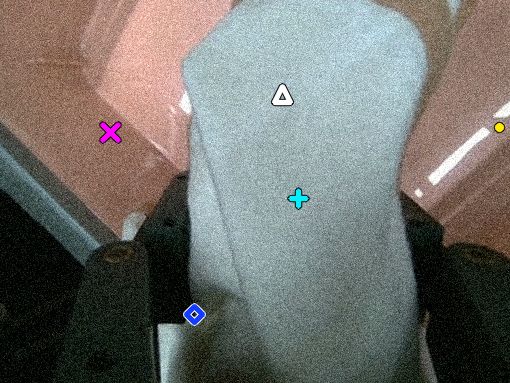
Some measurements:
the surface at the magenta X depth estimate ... 0.212 m
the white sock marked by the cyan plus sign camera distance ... 0.069 m
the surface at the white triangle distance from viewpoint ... 0.074 m
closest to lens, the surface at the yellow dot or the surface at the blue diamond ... the surface at the blue diamond
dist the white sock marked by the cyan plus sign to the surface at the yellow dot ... 0.151 m
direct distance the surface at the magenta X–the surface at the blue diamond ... 0.164 m
